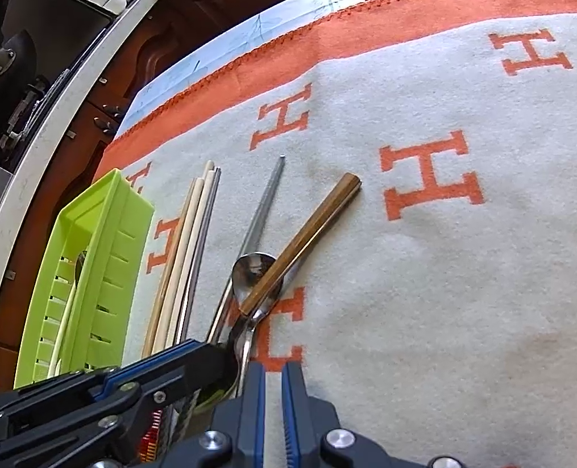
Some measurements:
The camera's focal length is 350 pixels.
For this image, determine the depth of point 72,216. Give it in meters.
0.299 m
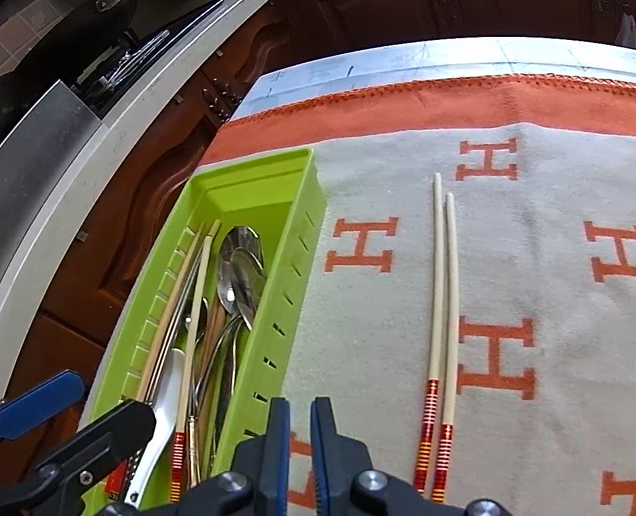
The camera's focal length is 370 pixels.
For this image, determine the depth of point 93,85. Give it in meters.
0.452 m
